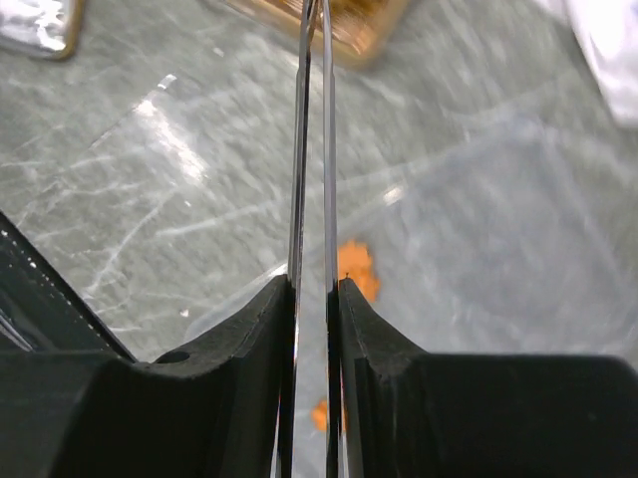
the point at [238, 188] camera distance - 36.0 cm
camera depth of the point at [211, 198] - 36.2 cm
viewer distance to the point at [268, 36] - 33.5 cm
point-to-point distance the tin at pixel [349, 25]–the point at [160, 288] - 29.3 cm
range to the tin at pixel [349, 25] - 32.2 cm
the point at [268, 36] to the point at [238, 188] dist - 13.4 cm
